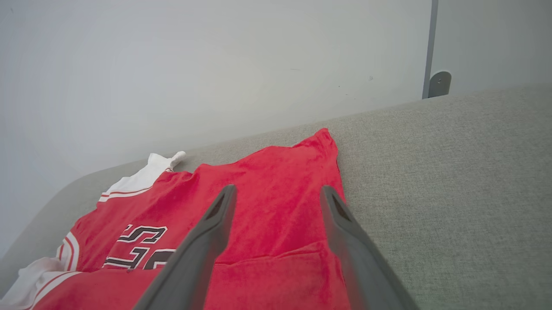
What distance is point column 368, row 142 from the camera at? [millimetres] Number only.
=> 262
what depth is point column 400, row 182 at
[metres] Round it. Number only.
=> 0.21
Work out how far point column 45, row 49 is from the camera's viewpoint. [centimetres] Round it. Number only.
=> 47
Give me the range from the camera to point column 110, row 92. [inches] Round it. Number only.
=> 22
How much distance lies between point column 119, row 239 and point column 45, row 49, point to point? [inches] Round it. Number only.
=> 21
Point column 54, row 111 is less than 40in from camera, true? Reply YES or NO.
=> YES
